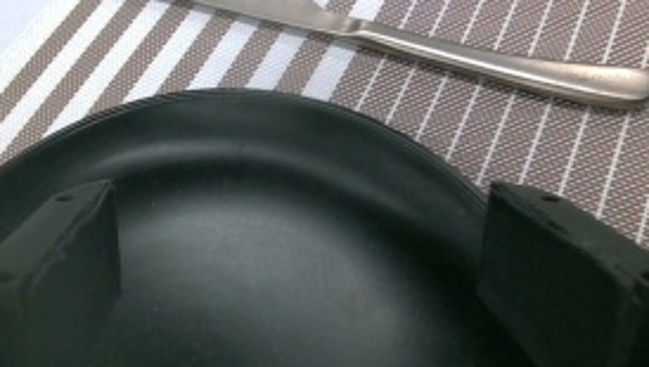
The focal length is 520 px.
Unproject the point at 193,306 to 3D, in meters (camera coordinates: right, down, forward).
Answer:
(-0.043, 0.040, 0.163)

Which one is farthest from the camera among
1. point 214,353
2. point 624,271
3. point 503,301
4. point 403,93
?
point 403,93

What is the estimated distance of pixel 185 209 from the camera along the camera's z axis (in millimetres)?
177

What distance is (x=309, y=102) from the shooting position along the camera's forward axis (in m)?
0.174

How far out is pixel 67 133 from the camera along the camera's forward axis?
0.171m

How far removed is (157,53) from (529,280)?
18.4 cm

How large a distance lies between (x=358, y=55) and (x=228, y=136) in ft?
0.232

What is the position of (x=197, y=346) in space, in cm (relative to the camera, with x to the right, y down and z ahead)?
(-4.0, 5.1, 15.8)

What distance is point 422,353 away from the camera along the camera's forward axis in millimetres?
154

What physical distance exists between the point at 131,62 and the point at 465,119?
14.2cm

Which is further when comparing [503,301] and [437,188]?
[437,188]

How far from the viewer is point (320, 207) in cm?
17.4

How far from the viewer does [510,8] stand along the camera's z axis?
8.84 inches

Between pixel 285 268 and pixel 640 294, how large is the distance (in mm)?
113

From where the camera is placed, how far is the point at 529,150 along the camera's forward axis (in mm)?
195

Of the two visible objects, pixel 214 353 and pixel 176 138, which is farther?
pixel 176 138

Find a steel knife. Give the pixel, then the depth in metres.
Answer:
[394,41], 0.213 metres

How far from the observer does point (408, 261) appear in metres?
0.164
